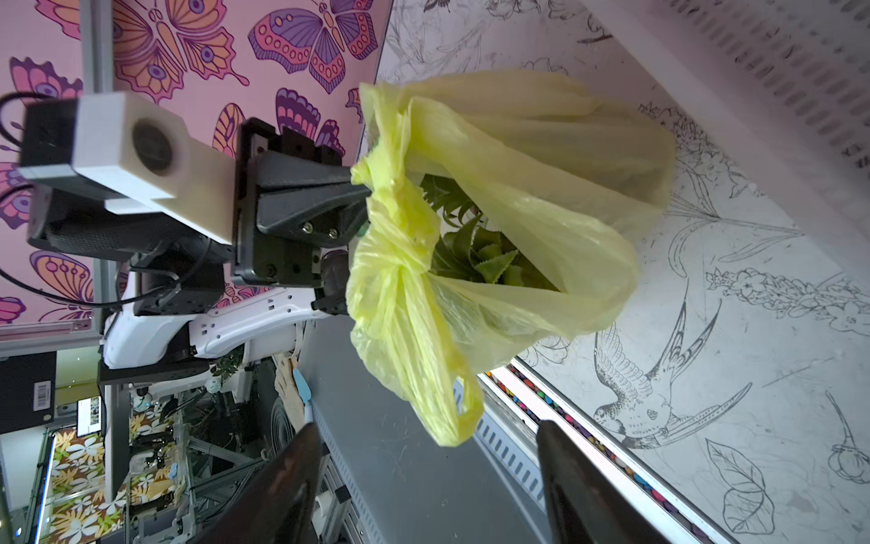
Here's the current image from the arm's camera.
distance, fingertips to the plastic bag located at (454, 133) ... 4.5 inches
